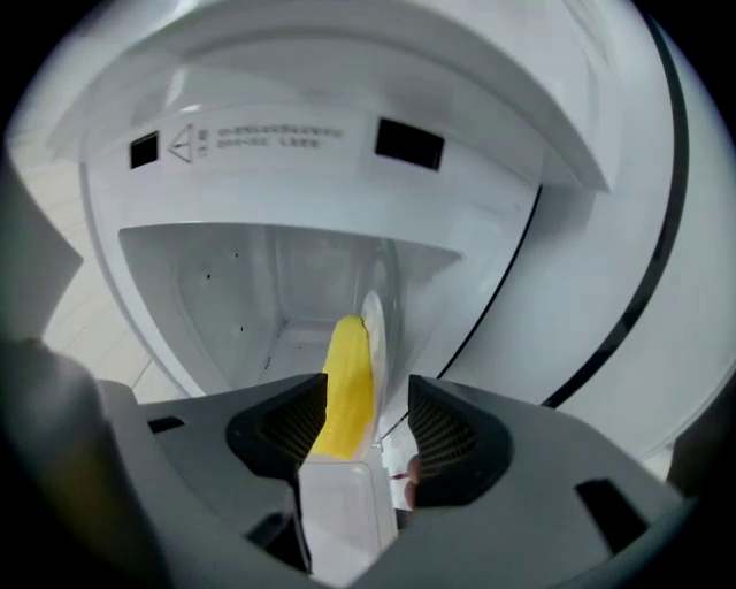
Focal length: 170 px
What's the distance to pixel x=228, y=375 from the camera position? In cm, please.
19.8 centimetres.
